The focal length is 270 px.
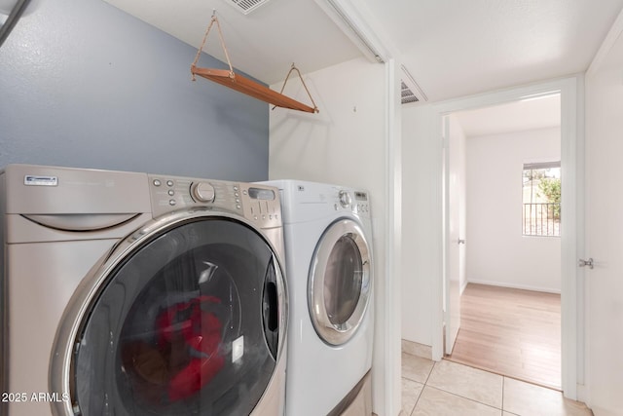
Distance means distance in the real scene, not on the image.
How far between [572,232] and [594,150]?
551mm

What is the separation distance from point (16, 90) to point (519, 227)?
573 cm

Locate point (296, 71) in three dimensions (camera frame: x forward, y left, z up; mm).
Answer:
(1912, 107, 964)

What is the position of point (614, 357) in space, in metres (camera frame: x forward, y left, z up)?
(1.31, -1.47, -0.72)

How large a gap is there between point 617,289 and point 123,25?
2710 mm

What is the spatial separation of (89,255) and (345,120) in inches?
59.0

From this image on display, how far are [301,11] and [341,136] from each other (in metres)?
0.70

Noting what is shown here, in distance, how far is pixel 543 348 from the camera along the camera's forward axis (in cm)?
246

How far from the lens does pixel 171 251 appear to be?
2.22ft

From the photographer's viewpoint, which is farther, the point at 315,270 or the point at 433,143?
the point at 433,143

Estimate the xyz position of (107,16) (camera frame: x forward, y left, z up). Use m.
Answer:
(1.29, 0.97, 0.91)

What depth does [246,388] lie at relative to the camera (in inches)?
33.1

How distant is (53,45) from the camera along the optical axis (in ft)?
3.71

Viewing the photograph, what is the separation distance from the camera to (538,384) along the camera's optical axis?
1.94 m

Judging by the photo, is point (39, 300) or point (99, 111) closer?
point (39, 300)

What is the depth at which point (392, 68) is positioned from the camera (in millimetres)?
1570

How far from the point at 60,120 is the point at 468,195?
5334 mm

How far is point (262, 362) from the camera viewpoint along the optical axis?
2.91 ft

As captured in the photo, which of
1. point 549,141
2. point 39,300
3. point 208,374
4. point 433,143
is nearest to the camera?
point 39,300

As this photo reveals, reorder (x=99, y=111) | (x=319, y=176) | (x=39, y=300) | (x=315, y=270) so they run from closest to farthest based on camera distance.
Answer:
(x=39, y=300) < (x=315, y=270) < (x=99, y=111) < (x=319, y=176)

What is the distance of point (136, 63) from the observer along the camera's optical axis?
138 centimetres

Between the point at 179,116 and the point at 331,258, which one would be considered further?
the point at 179,116

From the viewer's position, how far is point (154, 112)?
4.72ft
